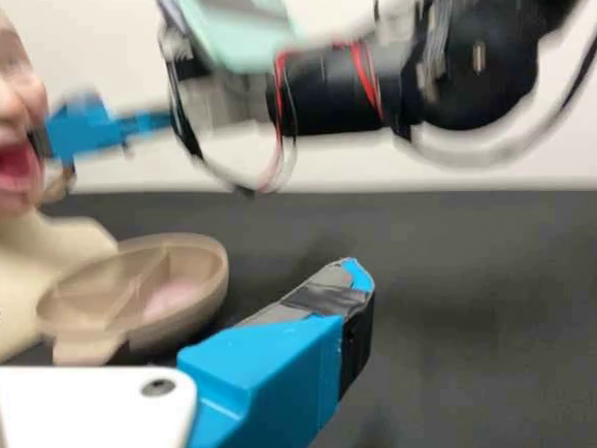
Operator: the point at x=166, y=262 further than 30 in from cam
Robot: no
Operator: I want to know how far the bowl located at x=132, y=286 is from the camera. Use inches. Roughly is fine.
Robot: Its depth is about 17 in.
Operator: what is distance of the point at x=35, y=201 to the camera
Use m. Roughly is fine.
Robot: Its depth is about 0.40 m.
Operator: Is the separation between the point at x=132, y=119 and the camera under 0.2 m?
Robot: no
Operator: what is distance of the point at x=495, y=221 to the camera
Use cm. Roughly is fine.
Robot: The camera is 53 cm from the point at x=495, y=221.
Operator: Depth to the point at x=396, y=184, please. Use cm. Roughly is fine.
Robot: It's roughly 69 cm from the lens.
